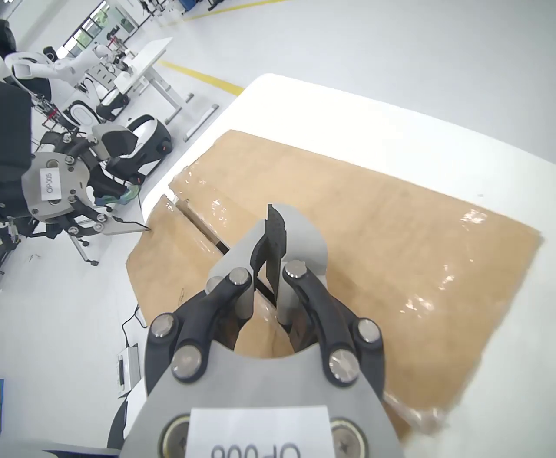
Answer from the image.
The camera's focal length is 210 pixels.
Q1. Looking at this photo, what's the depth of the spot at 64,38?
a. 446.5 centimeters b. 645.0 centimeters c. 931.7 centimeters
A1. a

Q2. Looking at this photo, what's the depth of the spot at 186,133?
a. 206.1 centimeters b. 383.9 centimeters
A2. a

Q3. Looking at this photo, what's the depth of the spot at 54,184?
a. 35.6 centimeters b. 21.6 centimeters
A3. b

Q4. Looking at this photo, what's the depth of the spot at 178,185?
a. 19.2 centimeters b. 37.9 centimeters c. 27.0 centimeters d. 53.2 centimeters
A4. c

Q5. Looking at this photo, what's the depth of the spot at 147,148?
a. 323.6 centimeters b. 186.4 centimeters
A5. b

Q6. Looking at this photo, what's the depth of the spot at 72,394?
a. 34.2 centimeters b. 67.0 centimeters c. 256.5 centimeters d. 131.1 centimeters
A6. d

